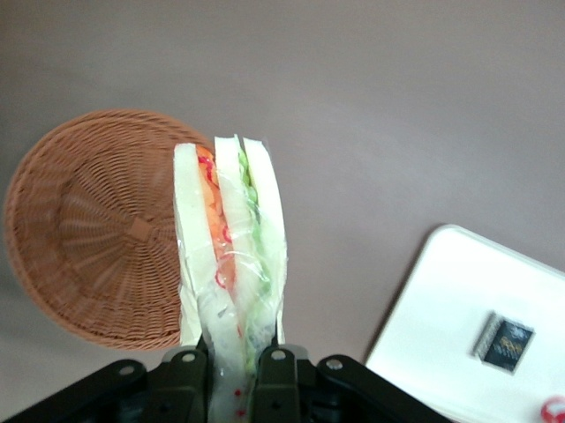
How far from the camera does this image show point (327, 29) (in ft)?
1.434

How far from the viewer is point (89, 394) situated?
93 mm

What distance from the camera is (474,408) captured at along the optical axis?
0.530 m

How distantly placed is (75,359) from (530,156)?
70.5 cm

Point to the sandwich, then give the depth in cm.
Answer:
[229, 256], 13.4 cm

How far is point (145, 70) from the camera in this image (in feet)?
1.418

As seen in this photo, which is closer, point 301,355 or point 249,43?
point 301,355

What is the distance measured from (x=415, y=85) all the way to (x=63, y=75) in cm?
45.4

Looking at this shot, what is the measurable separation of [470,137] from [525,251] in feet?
0.620

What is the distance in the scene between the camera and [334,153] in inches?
18.18

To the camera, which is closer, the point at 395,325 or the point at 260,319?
the point at 260,319

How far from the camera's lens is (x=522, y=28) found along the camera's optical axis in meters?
0.451

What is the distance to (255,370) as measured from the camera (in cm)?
12.2

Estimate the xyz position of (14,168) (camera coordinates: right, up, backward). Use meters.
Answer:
(-0.351, 0.062, -0.442)

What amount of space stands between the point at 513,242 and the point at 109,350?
0.603 meters

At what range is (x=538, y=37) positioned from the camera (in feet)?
1.489

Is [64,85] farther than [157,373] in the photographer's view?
Yes

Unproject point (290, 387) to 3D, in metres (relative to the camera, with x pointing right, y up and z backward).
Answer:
(0.002, -0.046, -0.092)
